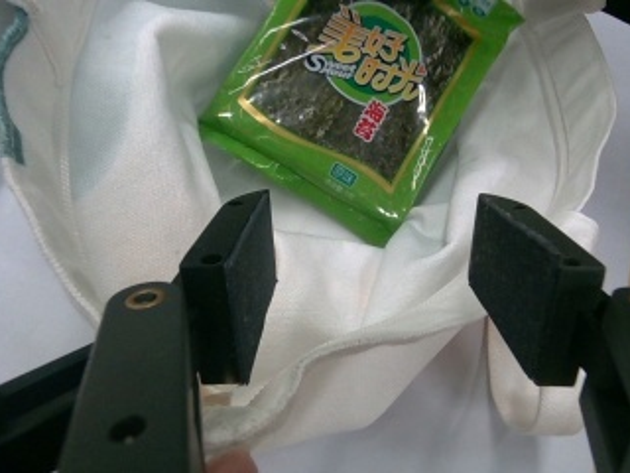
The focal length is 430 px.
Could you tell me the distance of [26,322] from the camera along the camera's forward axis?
0.186m

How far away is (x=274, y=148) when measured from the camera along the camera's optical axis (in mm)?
200

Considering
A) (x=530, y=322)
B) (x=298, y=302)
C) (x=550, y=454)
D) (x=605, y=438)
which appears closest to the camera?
(x=605, y=438)

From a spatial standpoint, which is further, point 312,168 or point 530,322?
point 312,168

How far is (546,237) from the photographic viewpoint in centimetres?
8.0

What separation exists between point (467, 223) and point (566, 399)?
72 millimetres

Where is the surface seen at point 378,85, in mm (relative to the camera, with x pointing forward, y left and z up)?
(206, -32, 74)

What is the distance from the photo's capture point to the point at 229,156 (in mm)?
222

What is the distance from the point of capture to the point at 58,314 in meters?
0.189

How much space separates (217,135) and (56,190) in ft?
0.320

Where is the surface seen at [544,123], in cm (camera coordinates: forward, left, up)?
(20.9, -11.7, 5.8)

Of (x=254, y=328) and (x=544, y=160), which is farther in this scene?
(x=544, y=160)

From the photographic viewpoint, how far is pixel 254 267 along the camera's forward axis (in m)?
0.093

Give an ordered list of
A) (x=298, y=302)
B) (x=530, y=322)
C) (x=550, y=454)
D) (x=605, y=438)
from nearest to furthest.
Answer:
(x=605, y=438), (x=530, y=322), (x=298, y=302), (x=550, y=454)

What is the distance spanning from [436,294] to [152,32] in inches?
5.21

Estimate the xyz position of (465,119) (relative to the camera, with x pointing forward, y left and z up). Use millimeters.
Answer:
(241, -88, 68)

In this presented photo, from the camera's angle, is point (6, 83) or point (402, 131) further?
point (402, 131)

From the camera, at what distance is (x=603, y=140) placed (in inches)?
6.76

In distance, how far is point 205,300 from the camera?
0.256 ft

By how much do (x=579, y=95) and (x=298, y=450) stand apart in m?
0.209

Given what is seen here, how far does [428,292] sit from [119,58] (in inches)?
5.13

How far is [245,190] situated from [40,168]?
4.56 inches

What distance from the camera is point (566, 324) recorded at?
75 mm
